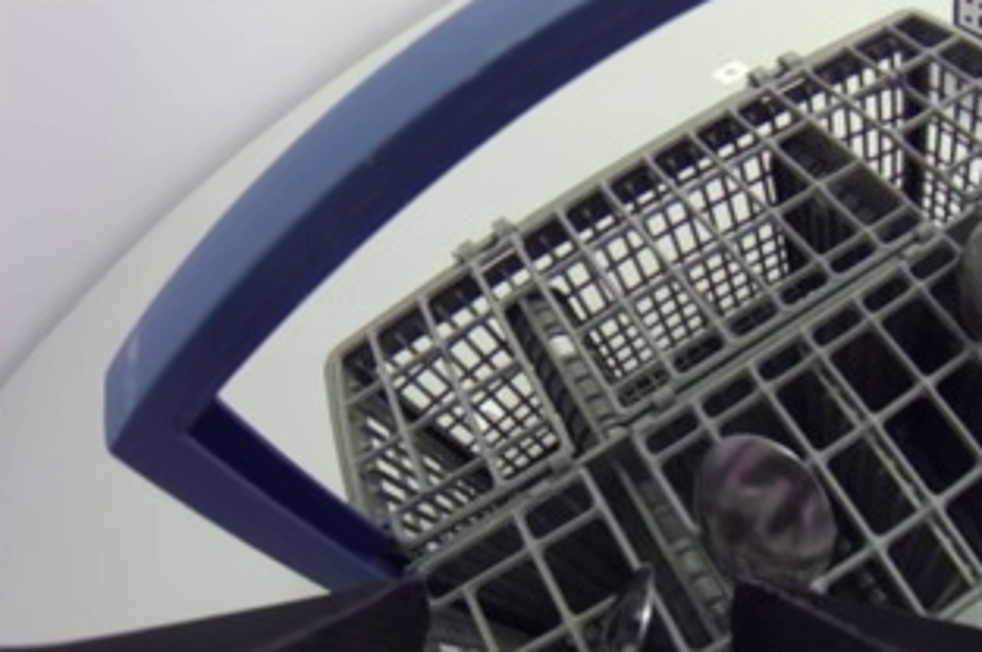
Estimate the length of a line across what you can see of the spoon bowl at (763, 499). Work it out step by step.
True span ≈ 2.6 cm
Edges: (694, 510), (832, 510)
Apparent span = 832 − 694 = 138 px
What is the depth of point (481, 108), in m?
0.07
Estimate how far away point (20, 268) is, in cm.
48.2
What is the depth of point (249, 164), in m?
0.50
